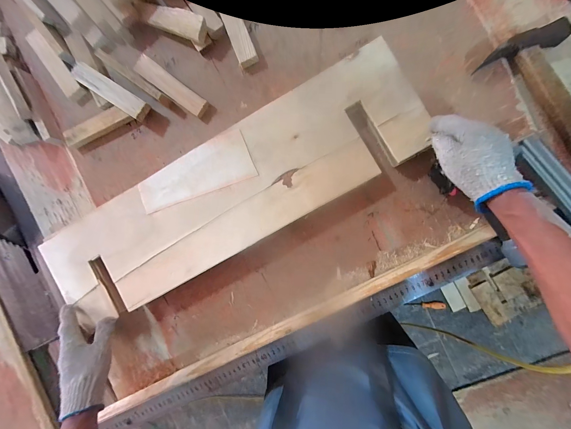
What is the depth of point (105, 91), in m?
0.447
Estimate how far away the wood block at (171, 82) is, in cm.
46.4
